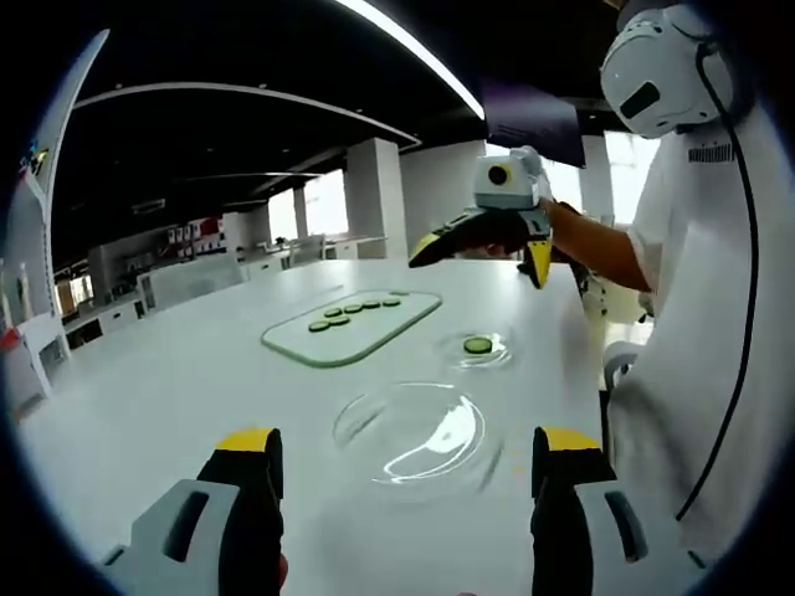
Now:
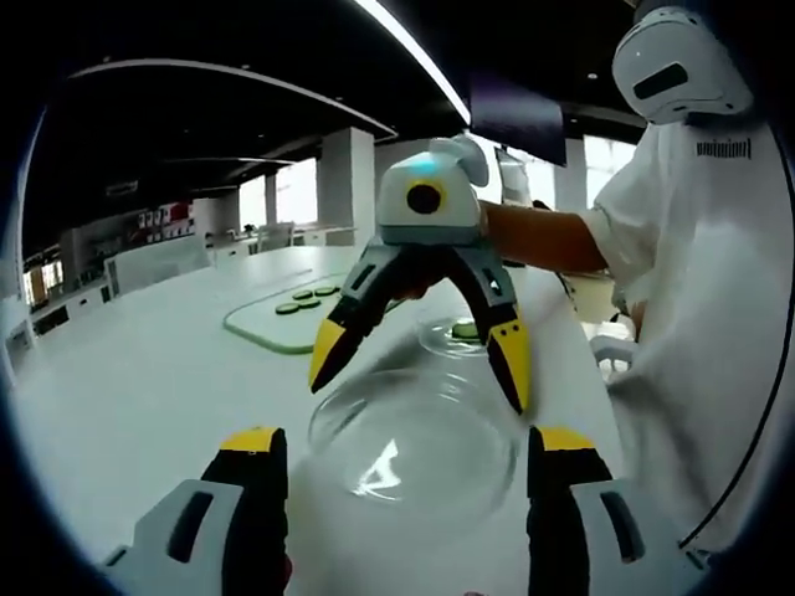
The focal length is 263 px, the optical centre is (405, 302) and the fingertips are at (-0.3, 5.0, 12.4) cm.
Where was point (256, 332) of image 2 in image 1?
[292, 348]
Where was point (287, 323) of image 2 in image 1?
[320, 339]
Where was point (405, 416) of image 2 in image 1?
[416, 422]
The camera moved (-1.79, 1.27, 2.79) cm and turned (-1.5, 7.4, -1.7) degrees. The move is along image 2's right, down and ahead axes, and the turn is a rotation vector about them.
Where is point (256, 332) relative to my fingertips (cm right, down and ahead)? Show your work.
Same point in image 1: (292, 348)
Lens distortion: too large to triangulate
Estimated depth ~ 26.4 cm
Right of the camera ~ -17.0 cm
Down from the camera ~ 3.3 cm
From the fingertips = (right, down, depth) - fingertips = (-17.0, 3.3, 26.4) - (-0.3, 5.0, 12.4) = (-16.7, -1.7, 14.0) cm
If I closed now, would that point be between the fingertips? no
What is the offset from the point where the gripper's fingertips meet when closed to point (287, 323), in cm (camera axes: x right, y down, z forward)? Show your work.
Same point in image 1: (320, 339)
Lens distortion: small
Without the rotation = (320, 339) rotated by (1.5, -7.4, 1.7) degrees = (280, 331)
Shift in y = 331 - 323 = 8 px, too small to triangulate
Estimated depth ~ 28.9 cm
Right of the camera ~ -14.0 cm
Down from the camera ~ 2.4 cm
From the fingertips = (right, down, depth) - fingertips = (-14.0, 2.4, 28.9) - (-0.3, 5.0, 12.4) = (-13.7, -2.6, 16.5) cm
If I closed now, would that point be between the fingertips? no
